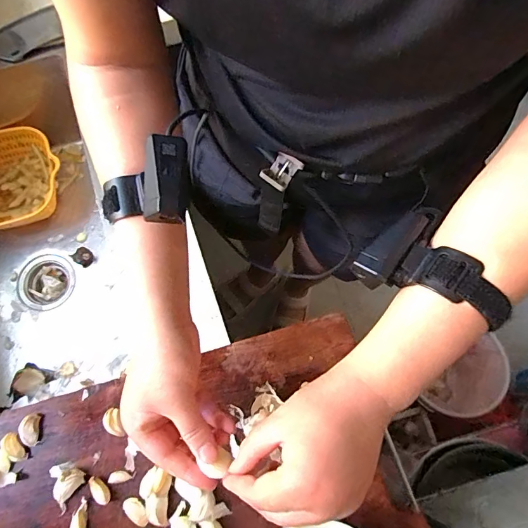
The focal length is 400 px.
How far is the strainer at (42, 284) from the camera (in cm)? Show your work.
Opposite edges: (46, 252), (46, 310)
Actual size ~ 11.5 cm
Apparent size = 310 - 252 = 58 px
Depth = focal length * actual size / apparent size = 400 * 11.5 / 58 = 79.3 cm
